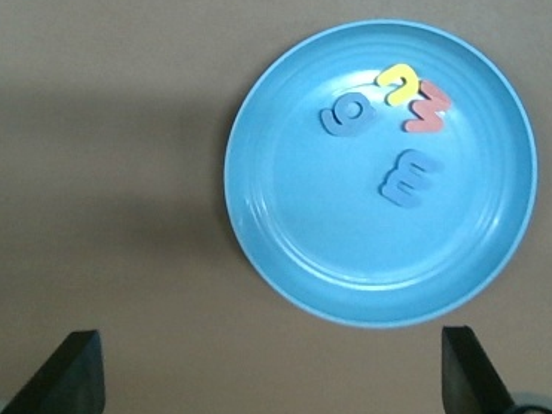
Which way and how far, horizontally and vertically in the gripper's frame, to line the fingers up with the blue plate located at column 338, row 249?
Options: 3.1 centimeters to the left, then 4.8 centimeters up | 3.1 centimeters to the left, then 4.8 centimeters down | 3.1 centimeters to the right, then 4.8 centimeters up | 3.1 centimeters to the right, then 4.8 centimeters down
3.1 centimeters to the right, then 4.8 centimeters down
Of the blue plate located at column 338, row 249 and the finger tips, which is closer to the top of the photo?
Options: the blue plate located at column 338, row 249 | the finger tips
the blue plate located at column 338, row 249
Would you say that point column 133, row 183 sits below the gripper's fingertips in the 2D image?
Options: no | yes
no
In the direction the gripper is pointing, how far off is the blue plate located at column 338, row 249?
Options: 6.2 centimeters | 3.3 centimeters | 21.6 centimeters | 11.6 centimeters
21.6 centimeters
